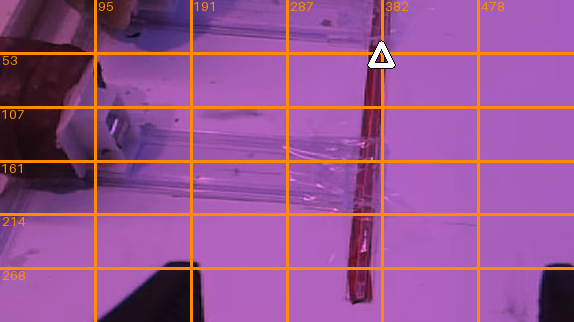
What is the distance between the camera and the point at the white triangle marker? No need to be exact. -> Seen from the camera, the point at the white triangle marker lies at a depth of 38 centimetres.
